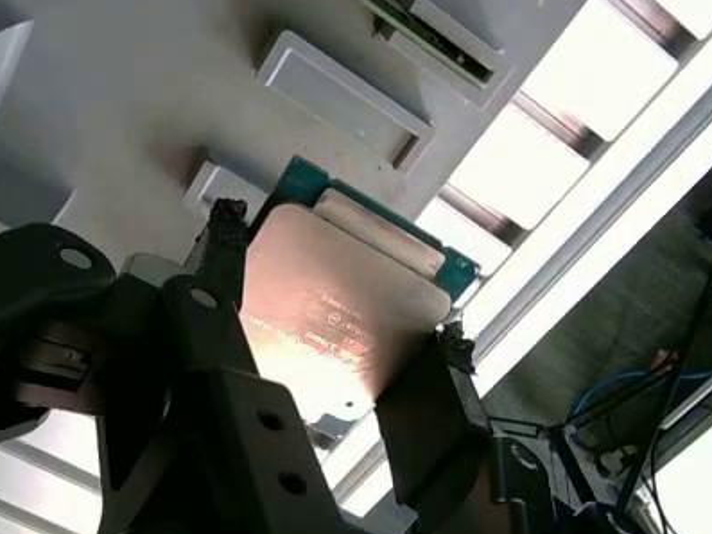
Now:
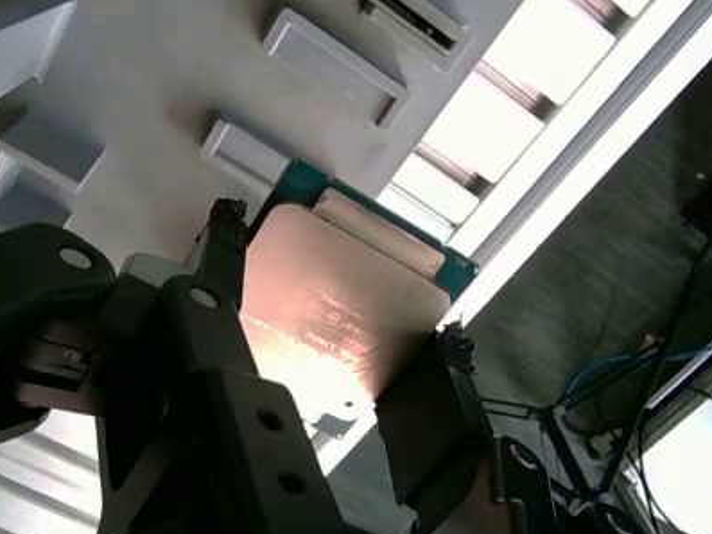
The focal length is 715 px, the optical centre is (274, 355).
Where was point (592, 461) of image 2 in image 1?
[602, 479]
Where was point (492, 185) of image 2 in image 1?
[526, 232]
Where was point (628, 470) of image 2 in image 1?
[641, 489]
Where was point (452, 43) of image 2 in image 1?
[488, 74]
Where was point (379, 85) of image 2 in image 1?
[398, 121]
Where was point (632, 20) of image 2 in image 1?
[699, 43]
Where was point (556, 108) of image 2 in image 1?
[604, 144]
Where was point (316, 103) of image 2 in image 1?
[322, 140]
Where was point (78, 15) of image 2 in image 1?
[35, 37]
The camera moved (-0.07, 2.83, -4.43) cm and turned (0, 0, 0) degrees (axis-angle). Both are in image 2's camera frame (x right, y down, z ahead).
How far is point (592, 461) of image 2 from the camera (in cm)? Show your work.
Match in image 1: (602, 479)
Lens distortion: small
Corrected for the turn = (602, 479) rotated by (0, 0, 0) degrees = (602, 479)
Parallax in y = 479 - 461 = 18 px
Pixels from centre = 479 - 355 = 124 px
Depth = (focal length * move down - pixels from centre * move ahead) / parallax = (715 * 2.83 - 124 * (-4.43)) / 18 = (2023.45 - (-549.32)) / 18 = 2572.77 / 18 = 142.9 cm
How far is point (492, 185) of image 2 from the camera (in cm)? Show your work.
Match in image 1: (526, 232)
Lens distortion: small
Corrected for the turn = (526, 232) rotated by (0, 0, 0) degrees = (526, 232)
Parallax in y = 232 - 185 = 47 px
Pixels from centre = 232 - 355 = -123 px
Depth = (focal length * move down - pixels from centre * move ahead) / parallax = (715 * 2.83 - (-123) * (-4.43)) / 47 = (2023.45 - 544.89) / 47 = 1478.56 / 47 = 31.5 cm
